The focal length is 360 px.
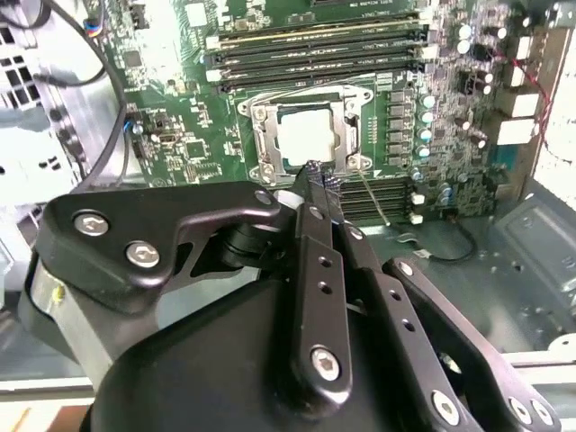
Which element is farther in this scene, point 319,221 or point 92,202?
point 319,221

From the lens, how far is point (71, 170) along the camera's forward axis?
226 mm

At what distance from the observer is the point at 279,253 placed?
0.375 feet

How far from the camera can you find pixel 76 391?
218 mm

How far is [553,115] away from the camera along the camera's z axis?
234 millimetres

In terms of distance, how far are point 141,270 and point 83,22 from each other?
0.779 feet

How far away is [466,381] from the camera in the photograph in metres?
0.090

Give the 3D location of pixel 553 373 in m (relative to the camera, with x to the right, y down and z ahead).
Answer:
(0.151, 0.090, 0.200)

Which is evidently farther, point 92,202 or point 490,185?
point 490,185

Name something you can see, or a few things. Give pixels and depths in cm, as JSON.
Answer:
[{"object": "cpu cover", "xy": [263, 135], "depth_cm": 28.1}, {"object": "thin metal lever", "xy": [373, 199], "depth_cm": 31.3}]

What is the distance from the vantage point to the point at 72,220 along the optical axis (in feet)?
0.231

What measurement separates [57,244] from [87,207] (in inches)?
0.43

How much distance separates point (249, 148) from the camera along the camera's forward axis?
292 millimetres

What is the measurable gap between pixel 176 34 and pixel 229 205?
0.663 ft

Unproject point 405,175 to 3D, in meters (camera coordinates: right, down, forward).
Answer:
(0.101, -0.032, 0.302)

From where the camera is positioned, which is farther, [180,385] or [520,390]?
[520,390]

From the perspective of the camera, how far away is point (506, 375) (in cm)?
8.6

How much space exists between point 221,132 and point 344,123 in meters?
0.097
